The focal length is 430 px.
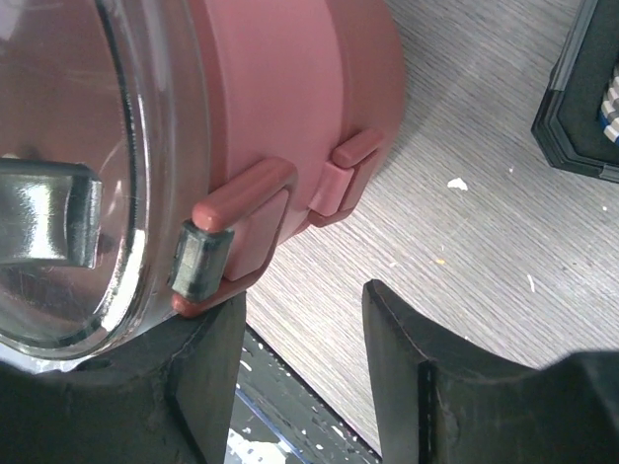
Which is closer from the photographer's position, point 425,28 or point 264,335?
point 425,28

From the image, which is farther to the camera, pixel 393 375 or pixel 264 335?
pixel 264 335

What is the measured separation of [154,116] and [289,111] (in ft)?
0.13

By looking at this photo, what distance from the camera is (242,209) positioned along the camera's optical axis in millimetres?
89

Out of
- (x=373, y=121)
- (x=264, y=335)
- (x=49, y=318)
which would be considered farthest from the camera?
(x=264, y=335)

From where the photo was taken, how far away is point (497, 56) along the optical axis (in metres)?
0.20

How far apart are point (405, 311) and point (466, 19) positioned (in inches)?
6.43

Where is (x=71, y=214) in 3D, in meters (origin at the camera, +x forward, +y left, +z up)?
(0.087, 0.049, 0.004)

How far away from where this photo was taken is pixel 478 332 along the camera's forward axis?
0.813 ft

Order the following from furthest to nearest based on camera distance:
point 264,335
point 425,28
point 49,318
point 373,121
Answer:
point 264,335, point 425,28, point 373,121, point 49,318

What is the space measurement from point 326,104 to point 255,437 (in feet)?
1.11

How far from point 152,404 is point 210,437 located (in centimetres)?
4.2

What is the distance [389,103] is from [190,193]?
0.396 ft

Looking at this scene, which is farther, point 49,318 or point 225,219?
point 49,318

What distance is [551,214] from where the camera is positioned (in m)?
0.21

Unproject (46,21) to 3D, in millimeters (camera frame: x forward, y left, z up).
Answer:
(84, 52, 41)

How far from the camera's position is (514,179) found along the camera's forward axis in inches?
8.43

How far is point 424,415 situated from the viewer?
6.9 centimetres

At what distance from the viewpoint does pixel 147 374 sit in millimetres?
65

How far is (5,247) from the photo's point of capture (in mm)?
85

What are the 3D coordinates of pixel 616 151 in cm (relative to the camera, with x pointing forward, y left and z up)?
(14.9, -10.9, 2.8)

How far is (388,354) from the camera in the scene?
0.326 ft
